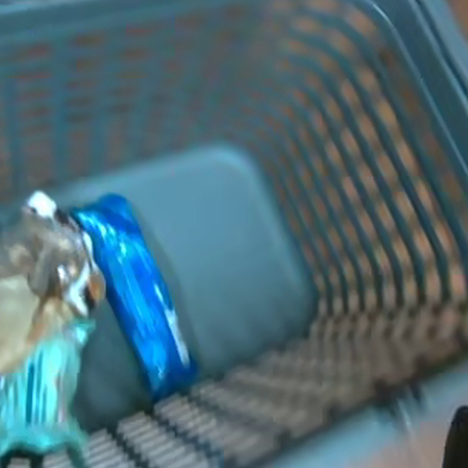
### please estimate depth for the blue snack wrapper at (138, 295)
18.3 inches

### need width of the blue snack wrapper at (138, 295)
2.2 inches

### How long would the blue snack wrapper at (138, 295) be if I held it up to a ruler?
7.7 inches

